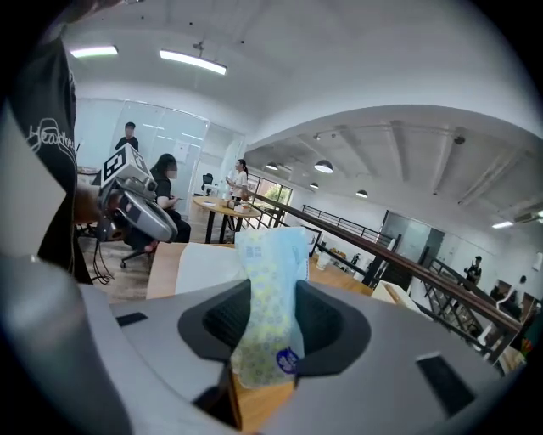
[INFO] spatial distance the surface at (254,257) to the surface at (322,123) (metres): 1.9
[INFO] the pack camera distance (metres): 0.1
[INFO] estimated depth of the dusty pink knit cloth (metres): not in the image
